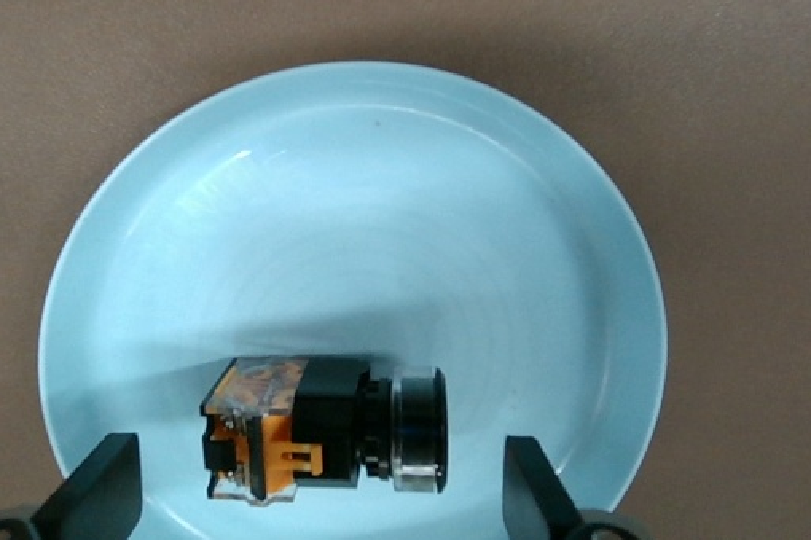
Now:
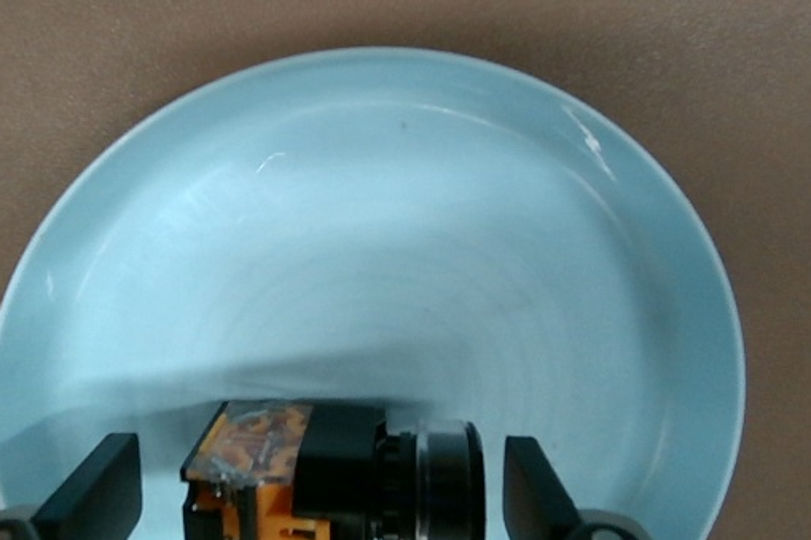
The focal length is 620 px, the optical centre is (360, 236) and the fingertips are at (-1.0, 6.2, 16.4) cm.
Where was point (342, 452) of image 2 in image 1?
[331, 391]
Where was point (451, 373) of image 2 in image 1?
[424, 331]
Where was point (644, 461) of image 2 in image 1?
[588, 408]
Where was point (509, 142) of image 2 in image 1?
[468, 138]
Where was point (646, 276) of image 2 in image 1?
[586, 250]
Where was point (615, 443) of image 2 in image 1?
[565, 391]
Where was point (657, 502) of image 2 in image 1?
[599, 439]
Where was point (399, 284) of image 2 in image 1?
[378, 256]
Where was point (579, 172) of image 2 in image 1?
[528, 162]
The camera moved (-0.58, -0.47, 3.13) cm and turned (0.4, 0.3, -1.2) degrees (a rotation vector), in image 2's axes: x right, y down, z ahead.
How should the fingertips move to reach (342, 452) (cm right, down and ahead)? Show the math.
In image 1: (331, 391)
Lens distortion: small
Without the rotation = (331, 391) rotated by (-0.4, -0.3, 1.2) degrees = (324, 395)
Disparity in y = 395 - 452 = -57 px
Pixels from centre = 395 - 236 = 159 px
Depth = (focal length · move down - pixels from centre · move ahead) / disparity = (620 · (-0.47) - 159 · 3.13) / (-57) = (-291.4 - 497.67) / (-57) = -789.07 / (-57) = 13.8 cm
Right of the camera = (x - centre x) · depth / focal length = (342 - 360) · 13.8 / 620 = -0.4 cm
Down from the camera = (y - centre y) · depth / focal length = (452 - 236) · 13.8 / 620 = 4.8 cm
From the fingertips = (right, down, depth) - fingertips = (-0.4, 4.8, 13.8) - (-1.0, 6.2, 16.4) = (0.6, -1.4, -2.6) cm
Between the fingers? maybe
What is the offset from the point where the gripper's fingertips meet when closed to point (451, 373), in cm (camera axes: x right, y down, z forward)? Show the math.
In image 1: (424, 331)
Lens distortion: small
Without the rotation = (424, 331) rotated by (-0.4, -0.3, 1.2) degrees = (419, 337)
Disparity in y = 337 - 373 = -36 px
Pixels from centre = 337 - 236 = 101 px
Depth = (focal length · move down - pixels from centre · move ahead) / disparity = (620 · (-0.47) - 101 · 3.13) / (-36) = (-291.4 - 316.13) / (-36) = -607.53 / (-36) = 16.9 cm
Right of the camera = (x - centre x) · depth / focal length = (451 - 360) · 16.9 / 620 = 2.5 cm
Down from the camera = (y - centre y) · depth / focal length = (373 - 236) · 16.9 / 620 = 3.7 cm
From the fingertips = (right, down, depth) - fingertips = (2.5, 3.7, 16.9) - (-1.0, 6.2, 16.4) = (3.5, -2.5, 0.5) cm
Between the fingers? no
